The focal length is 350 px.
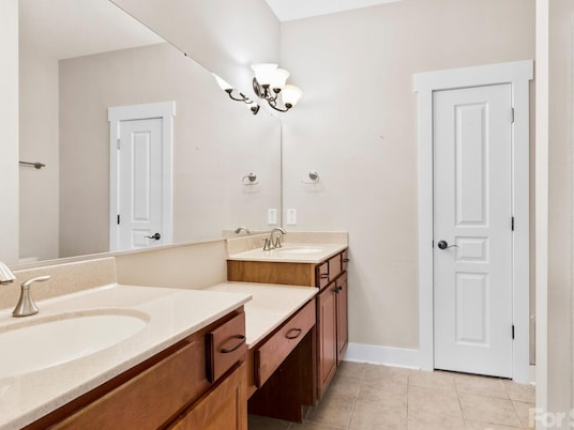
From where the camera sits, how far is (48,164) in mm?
1072

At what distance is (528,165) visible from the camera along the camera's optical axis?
7.37 ft

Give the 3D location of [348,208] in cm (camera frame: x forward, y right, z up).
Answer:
(269, 49, 5)

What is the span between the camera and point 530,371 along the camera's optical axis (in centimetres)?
225

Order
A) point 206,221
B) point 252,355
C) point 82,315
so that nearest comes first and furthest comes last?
1. point 82,315
2. point 252,355
3. point 206,221

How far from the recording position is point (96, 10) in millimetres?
1230

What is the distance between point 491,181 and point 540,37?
116 centimetres

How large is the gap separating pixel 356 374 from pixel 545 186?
68.8 inches

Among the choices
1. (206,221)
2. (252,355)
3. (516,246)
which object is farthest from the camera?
(516,246)

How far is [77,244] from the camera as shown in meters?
1.16

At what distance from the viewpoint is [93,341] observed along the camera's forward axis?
855mm

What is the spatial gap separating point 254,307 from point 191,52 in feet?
4.24

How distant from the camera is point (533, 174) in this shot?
2.24 metres

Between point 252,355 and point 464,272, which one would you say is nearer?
point 252,355

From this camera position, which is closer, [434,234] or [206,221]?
[206,221]

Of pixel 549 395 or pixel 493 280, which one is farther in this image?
pixel 493 280

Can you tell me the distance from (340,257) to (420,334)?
0.83 meters

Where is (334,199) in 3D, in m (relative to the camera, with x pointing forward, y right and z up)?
(2.73, 0.38, 0.12)

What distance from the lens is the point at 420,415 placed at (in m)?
1.92

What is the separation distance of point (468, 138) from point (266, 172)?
147cm

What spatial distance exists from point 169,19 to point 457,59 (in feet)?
6.42

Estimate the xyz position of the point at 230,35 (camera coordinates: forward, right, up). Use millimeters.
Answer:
(2166, -349, 1122)

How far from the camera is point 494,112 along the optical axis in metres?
2.34
